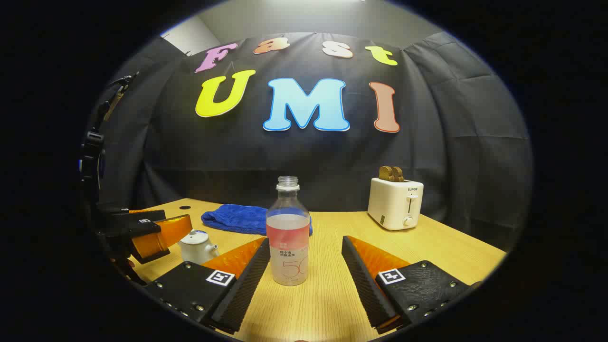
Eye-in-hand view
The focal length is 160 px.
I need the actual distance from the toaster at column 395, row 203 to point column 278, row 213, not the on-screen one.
They're about 0.350 meters apart.
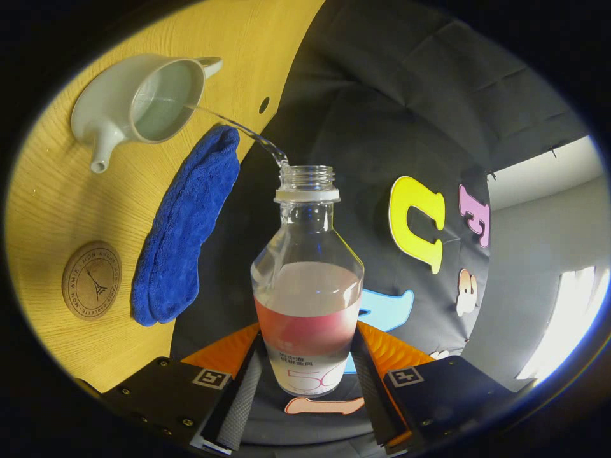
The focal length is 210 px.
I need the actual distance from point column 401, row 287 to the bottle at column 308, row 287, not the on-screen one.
They're about 0.593 meters apart.
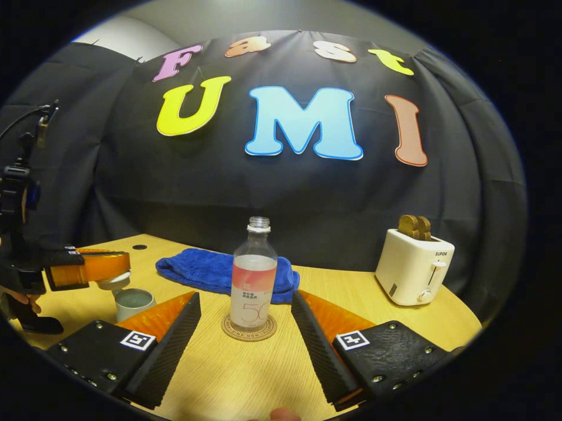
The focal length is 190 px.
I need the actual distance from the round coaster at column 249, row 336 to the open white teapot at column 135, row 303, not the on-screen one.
They're about 0.184 meters apart.
